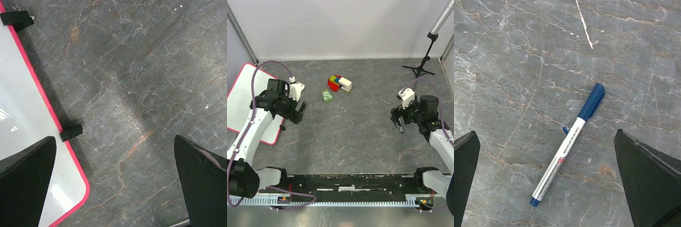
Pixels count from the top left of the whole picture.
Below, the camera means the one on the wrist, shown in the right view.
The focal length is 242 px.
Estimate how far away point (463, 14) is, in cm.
25.7
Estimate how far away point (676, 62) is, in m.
0.277
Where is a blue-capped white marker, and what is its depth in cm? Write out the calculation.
Pixel: (567, 146)
Opposite edges: (529, 203), (600, 84)
Span in the image = √((600 - 529)² + (203 - 84)²) = 139 px
True span ≈ 14.2 cm
Depth = focal length × true span / span in the image = 242 × 14.2 / 139 = 24.7 cm
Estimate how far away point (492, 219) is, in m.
0.240
